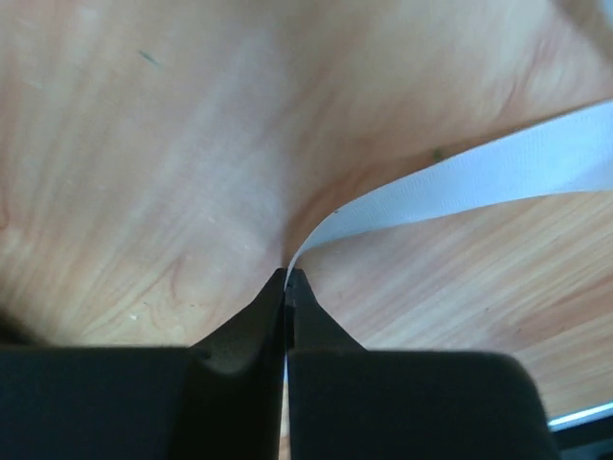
Q1. I want the one farther from the camera, the surface at <279, 332> or the ribbon at <517, 168>.
1) the surface at <279, 332>
2) the ribbon at <517, 168>
A1. 2

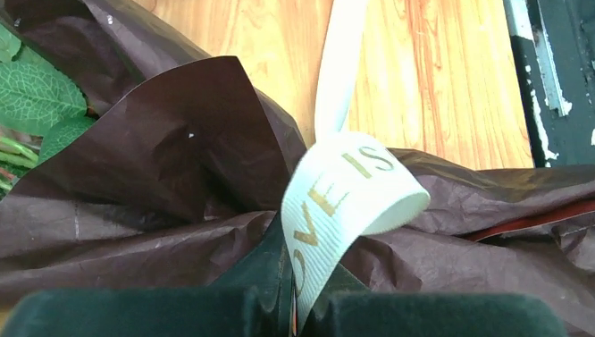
Q2. I want the one farther from the camera, the ribbon at <347, 194> or the surface at <136, 293>.
1) the surface at <136, 293>
2) the ribbon at <347, 194>
A2. 2

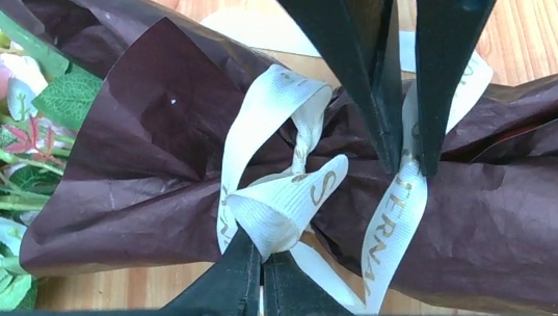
Q3. I want the one farther from the camera, the ribbon at <281, 204> or the surface at <118, 82>.
1) the surface at <118, 82>
2) the ribbon at <281, 204>
A3. 1

